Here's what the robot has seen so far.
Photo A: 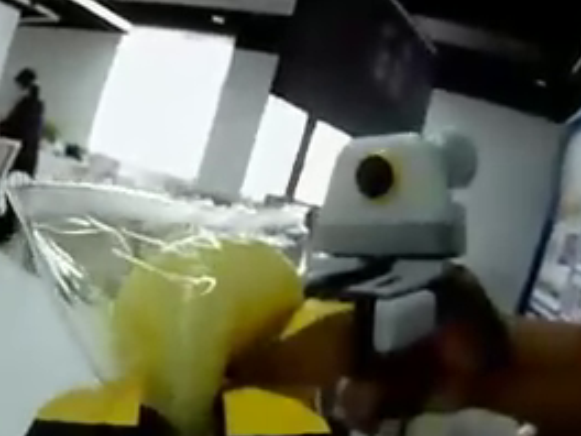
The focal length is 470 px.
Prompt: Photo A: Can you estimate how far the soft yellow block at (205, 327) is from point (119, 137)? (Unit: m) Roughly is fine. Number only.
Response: 3.9

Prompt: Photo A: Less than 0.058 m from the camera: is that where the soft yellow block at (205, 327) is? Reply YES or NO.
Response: NO

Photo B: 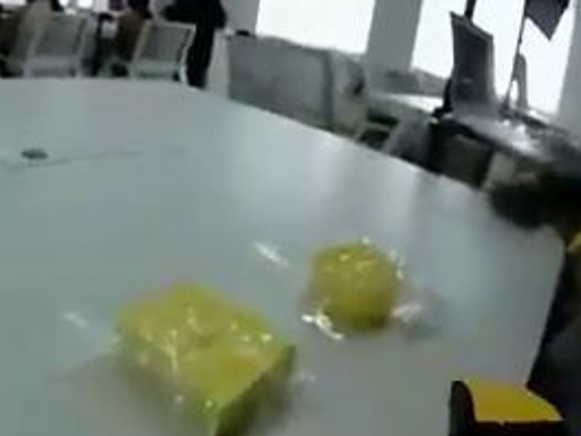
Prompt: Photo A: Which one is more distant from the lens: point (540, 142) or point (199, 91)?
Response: point (199, 91)

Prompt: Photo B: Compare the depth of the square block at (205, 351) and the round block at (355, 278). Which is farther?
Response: round block

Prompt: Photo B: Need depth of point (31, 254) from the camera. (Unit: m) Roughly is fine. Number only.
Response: 0.3

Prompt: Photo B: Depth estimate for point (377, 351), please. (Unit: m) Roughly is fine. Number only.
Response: 0.3

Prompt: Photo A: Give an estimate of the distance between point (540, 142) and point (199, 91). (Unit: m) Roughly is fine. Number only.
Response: 2.6

